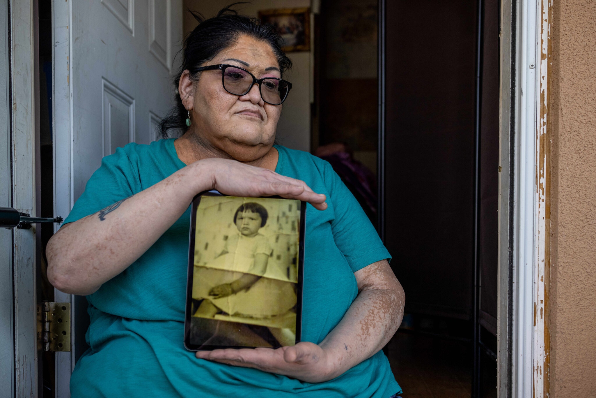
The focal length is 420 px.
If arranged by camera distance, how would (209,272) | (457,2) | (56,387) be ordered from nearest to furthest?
(209,272), (56,387), (457,2)

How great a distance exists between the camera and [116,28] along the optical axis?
144cm

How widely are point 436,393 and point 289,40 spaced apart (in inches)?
119

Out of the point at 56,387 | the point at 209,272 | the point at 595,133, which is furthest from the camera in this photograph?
the point at 56,387

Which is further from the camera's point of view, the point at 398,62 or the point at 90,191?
the point at 398,62

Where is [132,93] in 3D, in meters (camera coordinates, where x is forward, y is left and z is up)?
(1.57, 0.62, 0.40)

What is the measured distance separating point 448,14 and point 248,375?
5.61ft

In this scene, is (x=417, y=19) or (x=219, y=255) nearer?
(x=219, y=255)

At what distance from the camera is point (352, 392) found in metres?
0.90

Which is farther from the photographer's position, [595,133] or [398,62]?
[398,62]

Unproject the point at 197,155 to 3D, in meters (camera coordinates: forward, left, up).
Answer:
(1.16, 0.28, 0.12)

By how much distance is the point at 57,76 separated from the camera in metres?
1.15

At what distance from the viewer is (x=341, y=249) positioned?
113cm

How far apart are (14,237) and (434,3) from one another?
1.84 meters

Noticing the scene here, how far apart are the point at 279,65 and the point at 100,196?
0.66 metres

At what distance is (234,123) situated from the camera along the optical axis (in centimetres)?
108

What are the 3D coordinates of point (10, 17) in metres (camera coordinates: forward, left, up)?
(1.07, 0.74, 0.46)

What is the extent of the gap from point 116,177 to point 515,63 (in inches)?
41.3

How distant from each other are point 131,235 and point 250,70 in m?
0.55

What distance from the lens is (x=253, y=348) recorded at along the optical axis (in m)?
0.81

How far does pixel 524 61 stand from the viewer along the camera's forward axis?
105 cm

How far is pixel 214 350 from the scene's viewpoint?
818 mm

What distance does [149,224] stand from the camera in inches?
32.6
